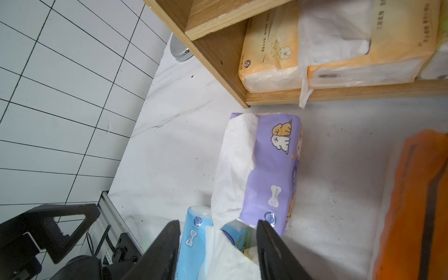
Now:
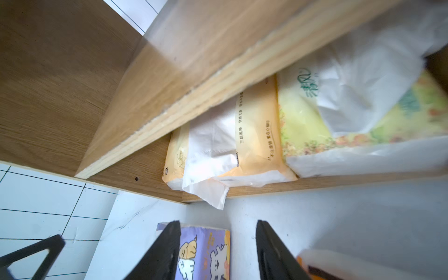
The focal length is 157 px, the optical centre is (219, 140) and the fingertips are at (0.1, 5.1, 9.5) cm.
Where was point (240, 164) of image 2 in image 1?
[370, 52]
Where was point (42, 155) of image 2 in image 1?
out of view
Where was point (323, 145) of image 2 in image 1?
out of view
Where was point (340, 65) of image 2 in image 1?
out of view
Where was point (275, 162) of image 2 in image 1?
[427, 48]
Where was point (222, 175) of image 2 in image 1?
[341, 63]
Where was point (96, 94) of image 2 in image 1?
out of view
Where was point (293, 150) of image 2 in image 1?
out of view
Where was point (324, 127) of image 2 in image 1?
out of view
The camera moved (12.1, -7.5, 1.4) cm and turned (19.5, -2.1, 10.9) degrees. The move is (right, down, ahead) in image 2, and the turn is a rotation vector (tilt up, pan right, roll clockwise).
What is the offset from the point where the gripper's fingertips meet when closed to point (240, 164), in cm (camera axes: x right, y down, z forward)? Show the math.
Match in image 1: (370, 52)
Lens distortion: small
Corrected for the turn = (370, 52) rotated by (-19.5, 2.1, -10.9) degrees = (346, 88)
Parallax in x = 346 - 240 = 106 px
Pixels from centre = 346 - 219 = 127 px
Depth = (focal length · move right - pixels from centre · move ahead) / parallax = (157 · 12.1 - 127 · 1.4) / 106 = (1899.7 - 177.8) / 106 = 1721.9 / 106 = 16.2 cm
Right of the camera ≈ 2.2 cm
Down from the camera ≈ 2.3 cm
Offset = (right, down, depth) - fingertips = (2.2, 2.3, 16.2) - (0.1, 5.1, 9.5) = (2.1, -2.8, 6.7) cm
Between the fingers? no
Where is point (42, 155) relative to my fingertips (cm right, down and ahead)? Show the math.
Match in image 1: out of view, so can't triangulate
Depth by eye ≈ 16.6 cm
Right of the camera = (x - centre x) · depth / focal length = (42 - 219) · 16.6 / 157 = -18.7 cm
Down from the camera = (y - centre y) · depth / focal length = (155 - 140) · 16.6 / 157 = 1.6 cm
Offset = (right, down, depth) - fingertips = (-18.7, 1.6, 16.6) - (0.1, 5.1, 9.5) = (-18.8, -3.5, 7.1) cm
Between the fingers? no
